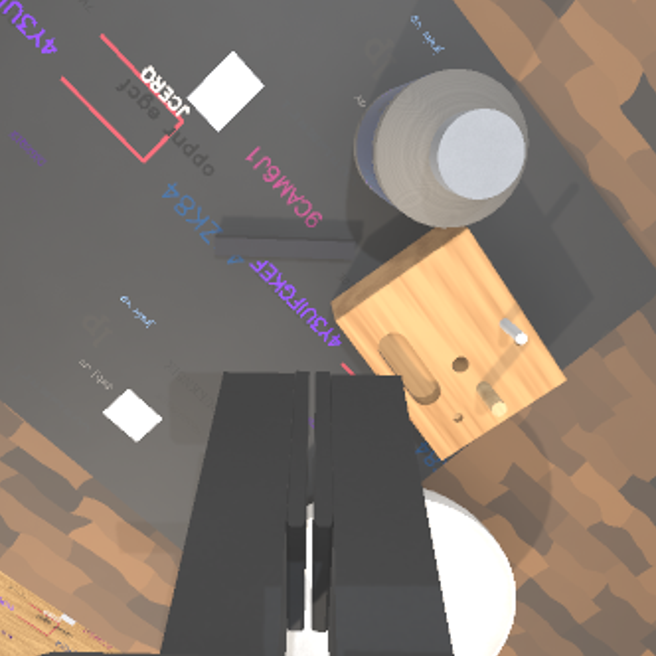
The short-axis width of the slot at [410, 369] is 16mm.
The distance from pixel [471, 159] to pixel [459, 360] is 155mm.
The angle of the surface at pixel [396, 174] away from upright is 36°.
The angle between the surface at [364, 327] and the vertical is 90°.
